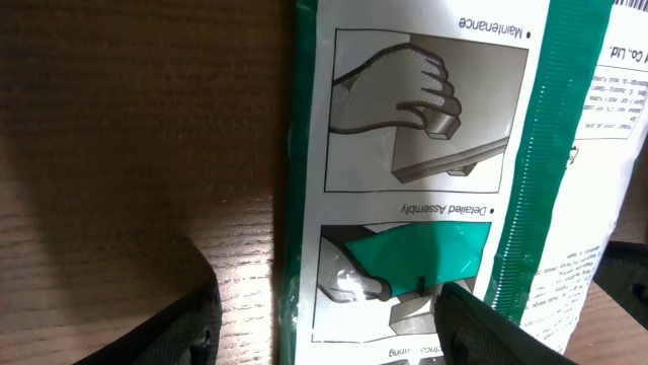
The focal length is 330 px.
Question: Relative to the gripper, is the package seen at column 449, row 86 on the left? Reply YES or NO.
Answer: NO

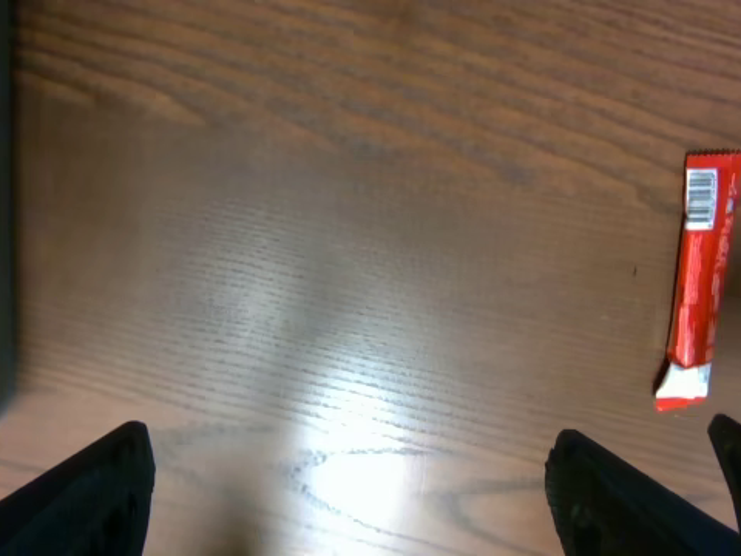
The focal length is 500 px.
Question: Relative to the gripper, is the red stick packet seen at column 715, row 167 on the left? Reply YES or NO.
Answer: NO

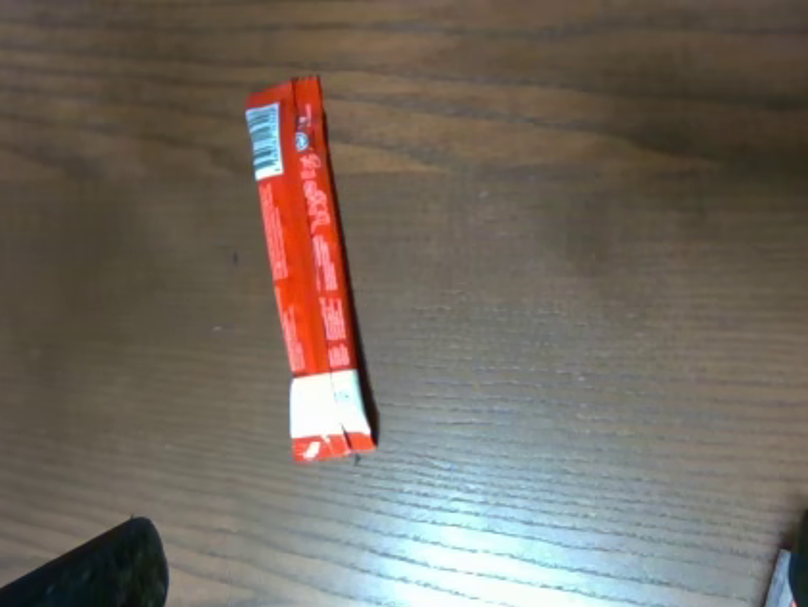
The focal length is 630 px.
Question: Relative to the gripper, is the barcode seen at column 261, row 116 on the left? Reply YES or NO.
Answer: YES

